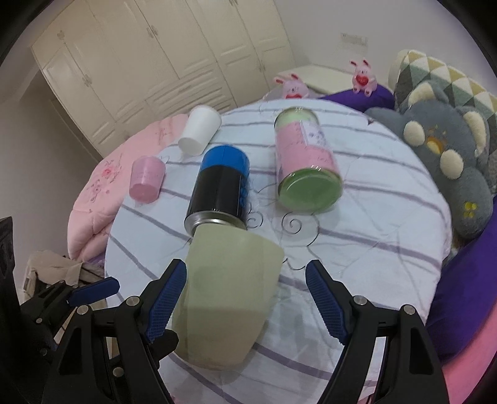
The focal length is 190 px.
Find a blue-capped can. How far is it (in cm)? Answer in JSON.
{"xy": [220, 195], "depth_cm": 17.9}
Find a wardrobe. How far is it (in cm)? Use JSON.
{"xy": [157, 76], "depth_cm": 131.5}
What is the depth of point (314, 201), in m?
0.18
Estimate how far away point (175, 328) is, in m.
0.11
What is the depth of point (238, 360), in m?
0.10
